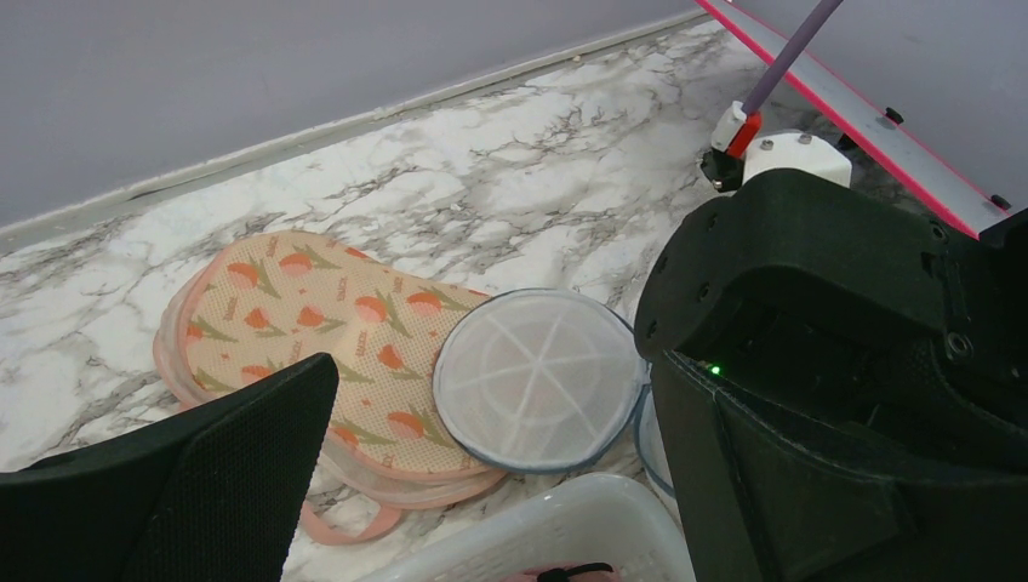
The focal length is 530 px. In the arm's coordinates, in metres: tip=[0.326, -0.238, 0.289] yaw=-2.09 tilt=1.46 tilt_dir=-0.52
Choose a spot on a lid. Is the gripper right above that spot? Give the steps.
Lid: at (541, 366)
Going straight down, the gripper lands at: (486, 532)
Offset right in the picture ≈ 0.037 m
Offset up in the picture ≈ 0.108 m
Picture right, in the arm's axes = (cos(yaw), sin(yaw)) = (cos(-2.09), sin(-2.09)) = (-0.496, -0.868)
Picture up, in the arm's axes = (-sin(yaw), cos(yaw)) = (0.868, -0.496)
Move = offset right × picture right + offset up × picture up = 0.037 × (-0.496, -0.868) + 0.108 × (0.868, -0.496) = (0.075, -0.086) m
Goal = tip + move = (0.326, -0.238) + (0.075, -0.086) = (0.401, -0.324) m
Distance to move = √(0.075² + (-0.086)²) = 0.114 m
Lined up (within 0.02 m)? 0.114 ≥ 0.02, so no
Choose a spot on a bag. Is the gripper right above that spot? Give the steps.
Bag: at (290, 297)
Going straight down, the gripper lands at: (486, 532)
Offset right in the picture ≈ -0.171 m
Offset up in the picture ≈ 0.178 m
Picture right, in the arm's axes = (cos(yaw), sin(yaw)) = (cos(-2.09), sin(-2.09)) = (-0.496, -0.868)
Picture up, in the arm's axes = (-sin(yaw), cos(yaw)) = (0.868, -0.496)
Move = offset right × picture right + offset up × picture up = -0.171 × (-0.496, -0.868) + 0.178 × (0.868, -0.496) = (0.239, 0.060) m
Goal = tip + move = (0.326, -0.238) + (0.239, 0.060) = (0.565, -0.178) m
Distance to move = √(0.239² + 0.060²) = 0.246 m
Lined up (within 0.02 m)? 0.246 ≥ 0.02, so no
